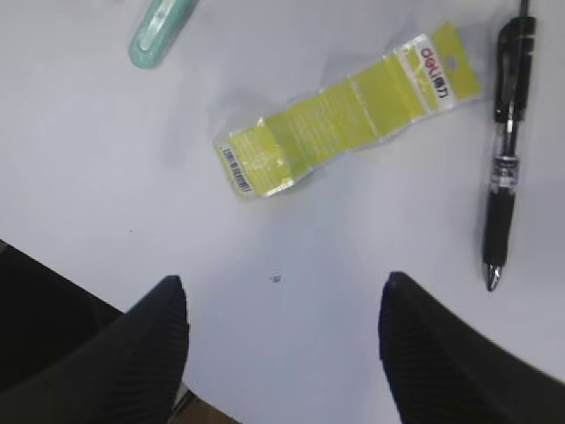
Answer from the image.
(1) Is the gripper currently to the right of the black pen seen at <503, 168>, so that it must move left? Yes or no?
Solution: No
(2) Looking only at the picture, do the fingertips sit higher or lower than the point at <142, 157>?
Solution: Lower
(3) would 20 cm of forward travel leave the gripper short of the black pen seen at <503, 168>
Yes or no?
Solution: No
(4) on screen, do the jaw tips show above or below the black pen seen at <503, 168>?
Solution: Below
